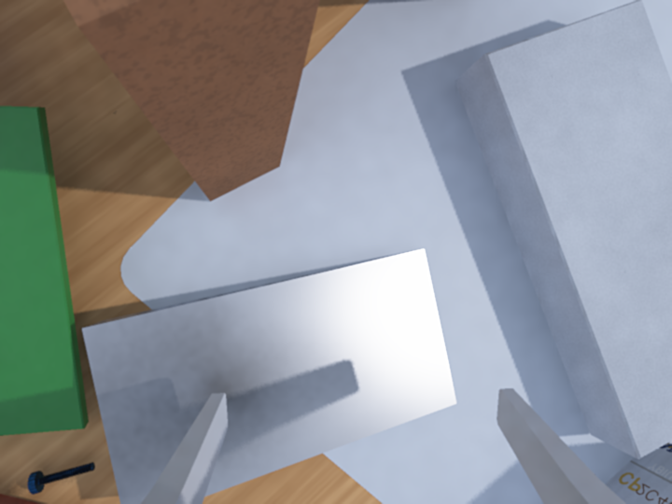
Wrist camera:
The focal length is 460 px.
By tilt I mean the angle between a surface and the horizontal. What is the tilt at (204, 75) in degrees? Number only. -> 90
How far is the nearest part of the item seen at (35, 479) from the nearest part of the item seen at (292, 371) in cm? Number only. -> 1.2
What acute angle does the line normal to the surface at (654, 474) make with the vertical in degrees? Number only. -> 90
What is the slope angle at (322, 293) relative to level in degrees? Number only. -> 9
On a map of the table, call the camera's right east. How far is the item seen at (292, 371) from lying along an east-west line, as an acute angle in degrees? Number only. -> 12
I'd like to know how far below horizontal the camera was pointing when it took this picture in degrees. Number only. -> 80
